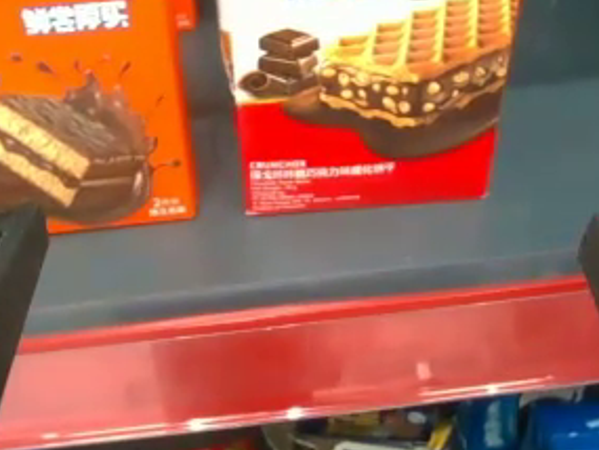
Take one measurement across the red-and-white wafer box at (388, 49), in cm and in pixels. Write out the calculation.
Physical span ≈ 10.0 cm
Opposite edges: (223, 49), (511, 49)
Span in the image = 511 - 223 = 288 px
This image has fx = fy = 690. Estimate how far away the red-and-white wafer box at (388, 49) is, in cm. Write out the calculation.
Depth = focal length × physical span / span in the image = 690 × 10.0 / 288 = 24.0 cm
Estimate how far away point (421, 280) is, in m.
0.253
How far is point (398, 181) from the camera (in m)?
0.271
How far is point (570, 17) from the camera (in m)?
0.419
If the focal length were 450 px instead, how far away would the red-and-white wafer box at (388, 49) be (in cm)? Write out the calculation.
Depth = focal length × physical span / span in the image = 450 × 10.0 / 288 = 15.6 cm
